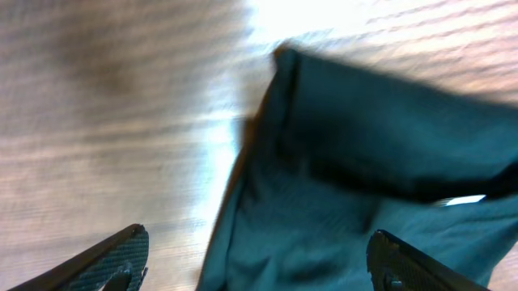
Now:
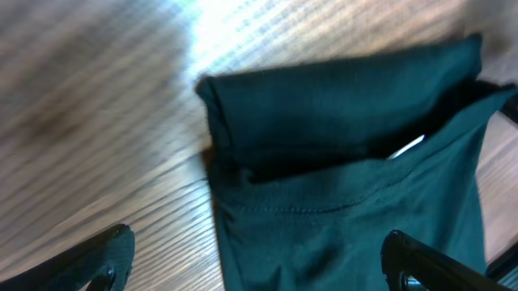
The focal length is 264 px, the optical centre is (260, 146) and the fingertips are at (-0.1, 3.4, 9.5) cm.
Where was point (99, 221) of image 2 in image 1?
[123, 141]
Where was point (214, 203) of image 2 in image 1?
[237, 172]
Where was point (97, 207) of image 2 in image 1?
[126, 127]
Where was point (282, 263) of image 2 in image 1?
[273, 256]
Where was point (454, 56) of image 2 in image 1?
out of view
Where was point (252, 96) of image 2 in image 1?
[333, 86]
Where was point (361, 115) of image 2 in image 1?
[428, 151]
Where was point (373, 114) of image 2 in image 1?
[440, 155]
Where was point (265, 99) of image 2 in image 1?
[344, 95]
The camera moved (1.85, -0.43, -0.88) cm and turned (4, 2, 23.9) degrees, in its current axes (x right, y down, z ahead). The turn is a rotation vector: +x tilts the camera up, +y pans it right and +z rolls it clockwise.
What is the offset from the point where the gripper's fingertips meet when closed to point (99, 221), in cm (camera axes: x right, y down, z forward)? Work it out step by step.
In image 1: (123, 141)
Lens distortion: small
Without the rotation = (123, 141) rotated by (-4, -2, -23.9) degrees = (124, 218)
Disparity in x = 124 - 99 = 25 px
Pixels from centre = 124 - 260 = -136 px
Depth = (focal length * move right - pixels from centre * move ahead) / disparity = (264 * 1.85 - (-136) * (-0.88)) / 25 = (488.4 - 119.68) / 25 = 368.72 / 25 = 14.7 cm
Right of the camera = (x - centre x) * depth / focal length = (99 - 260) * 14.7 / 264 = -9.0 cm
Down from the camera = (y - centre y) * depth / focal length = (221 - 146) * 14.7 / 264 = 4.2 cm
From the fingertips = (right, down, depth) - fingertips = (-9.0, 4.2, 14.7) - (-0.1, 3.4, 9.5) = (-8.9, 0.8, 5.2) cm
If I closed now, would that point be between the fingertips? no
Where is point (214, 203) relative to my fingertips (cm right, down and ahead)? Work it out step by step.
In image 1: (237, 172)
Lens distortion: small
Without the rotation = (237, 172) rotated by (-4, -2, -23.9) degrees = (244, 199)
Disparity in x = 244 - 214 = 30 px
Pixels from centre = 244 - 260 = -16 px
Depth = (focal length * move right - pixels from centre * move ahead) / disparity = (264 * 1.85 - (-16) * (-0.88)) / 30 = (488.4 - 14.08) / 30 = 474.32 / 30 = 15.8 cm
Right of the camera = (x - centre x) * depth / focal length = (214 - 260) * 15.8 / 264 = -2.8 cm
Down from the camera = (y - centre y) * depth / focal length = (203 - 146) * 15.8 / 264 = 3.4 cm
From the fingertips = (right, down, depth) - fingertips = (-2.8, 3.4, 15.8) - (-0.1, 3.4, 9.5) = (-2.7, 0.0, 6.3) cm
If I closed now, would that point be between the fingertips? no
